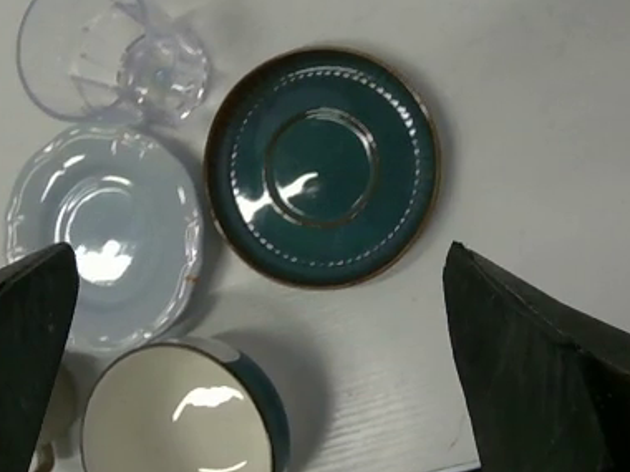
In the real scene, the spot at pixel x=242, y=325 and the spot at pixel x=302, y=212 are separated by 7.9 cm, point to point.
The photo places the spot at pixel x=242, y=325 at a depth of 40.1 cm.
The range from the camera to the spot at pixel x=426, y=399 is 37.4 cm.
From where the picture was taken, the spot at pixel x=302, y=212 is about 38.4 cm away.
